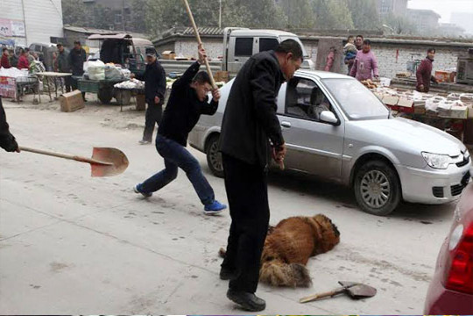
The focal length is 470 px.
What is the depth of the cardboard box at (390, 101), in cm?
887.5
